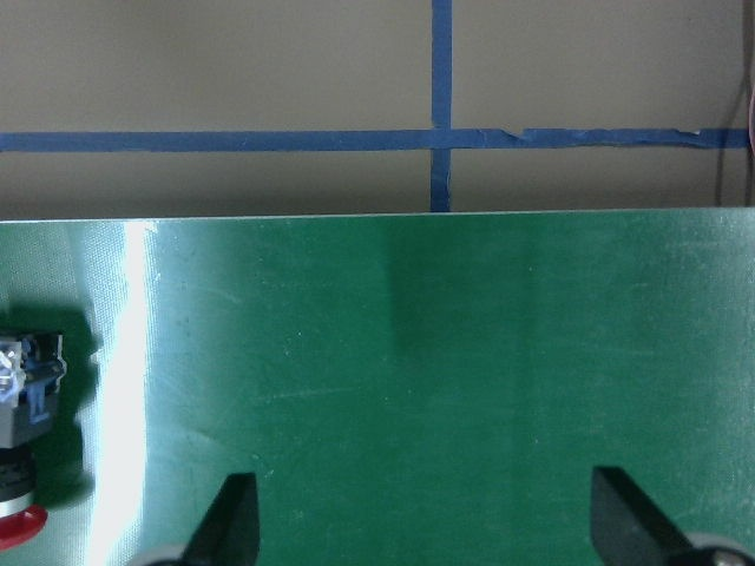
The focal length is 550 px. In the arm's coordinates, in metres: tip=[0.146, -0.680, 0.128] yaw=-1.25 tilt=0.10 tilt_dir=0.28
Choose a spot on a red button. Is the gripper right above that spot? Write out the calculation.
Red button: at (19, 527)
Where the gripper would land: (409, 424)
Error right in the picture ≈ -0.156 m
Error up in the picture ≈ -0.036 m
Picture right, in the arm's axes = (cos(yaw), sin(yaw)) = (cos(-1.25), sin(-1.25)) = (0.315, -0.949)
Picture up, in the arm's axes = (-sin(yaw), cos(yaw)) = (0.949, 0.315)
Move = error right × picture right + error up × picture up = -0.156 × (0.315, -0.949) + (-0.036) × (0.949, 0.315) = (-0.083, 0.137) m
New position = tip + move = (0.146, -0.680) + (-0.083, 0.137) = (0.063, -0.543) m
Length of the move = √((-0.083)² + 0.137²) = 0.160 m
Lined up (within 0.02 m)? 0.160 ≥ 0.02, so no
